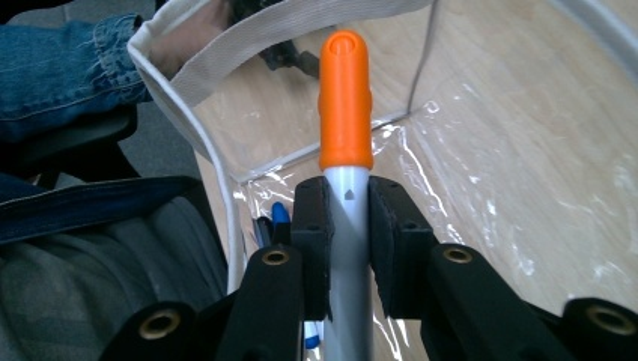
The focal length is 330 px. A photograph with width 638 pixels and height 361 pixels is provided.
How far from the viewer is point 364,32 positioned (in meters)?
0.400

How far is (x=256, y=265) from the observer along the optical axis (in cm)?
6.8

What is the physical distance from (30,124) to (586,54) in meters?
0.619

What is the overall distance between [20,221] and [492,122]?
47.0 cm

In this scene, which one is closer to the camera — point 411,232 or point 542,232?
point 411,232

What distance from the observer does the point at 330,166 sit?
0.357 feet

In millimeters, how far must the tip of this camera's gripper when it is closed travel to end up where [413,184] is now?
231

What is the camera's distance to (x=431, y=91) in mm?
361

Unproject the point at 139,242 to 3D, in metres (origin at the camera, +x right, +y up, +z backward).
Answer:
(-0.198, -0.069, -0.360)

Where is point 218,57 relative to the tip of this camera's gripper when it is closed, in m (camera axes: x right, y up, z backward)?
(-0.070, 0.082, -0.088)

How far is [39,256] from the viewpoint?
0.290 metres

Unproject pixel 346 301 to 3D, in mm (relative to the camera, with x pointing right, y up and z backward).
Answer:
(8, -33, -89)

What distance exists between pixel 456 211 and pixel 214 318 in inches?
11.55

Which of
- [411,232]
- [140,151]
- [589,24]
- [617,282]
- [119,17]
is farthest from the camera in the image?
[140,151]

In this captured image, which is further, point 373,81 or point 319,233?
point 373,81

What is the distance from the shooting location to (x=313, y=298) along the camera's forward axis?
7.6 cm

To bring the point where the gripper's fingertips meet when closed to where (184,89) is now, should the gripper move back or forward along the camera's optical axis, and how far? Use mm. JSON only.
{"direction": "forward", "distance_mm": 76}

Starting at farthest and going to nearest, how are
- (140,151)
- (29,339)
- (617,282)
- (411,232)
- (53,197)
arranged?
(140,151)
(53,197)
(617,282)
(29,339)
(411,232)

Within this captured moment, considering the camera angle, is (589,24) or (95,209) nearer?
(589,24)

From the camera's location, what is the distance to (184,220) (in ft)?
1.346

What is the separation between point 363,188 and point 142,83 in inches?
13.98

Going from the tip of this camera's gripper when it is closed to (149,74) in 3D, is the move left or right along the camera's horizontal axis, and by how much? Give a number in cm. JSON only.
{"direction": "left", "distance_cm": 8.4}

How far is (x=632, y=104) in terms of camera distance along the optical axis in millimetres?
330

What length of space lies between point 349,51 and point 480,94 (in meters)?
0.287

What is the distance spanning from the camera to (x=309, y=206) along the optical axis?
8.6cm

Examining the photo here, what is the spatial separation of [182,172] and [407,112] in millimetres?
935

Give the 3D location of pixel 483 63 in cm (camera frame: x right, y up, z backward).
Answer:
(18.6, 13.1, -36.5)
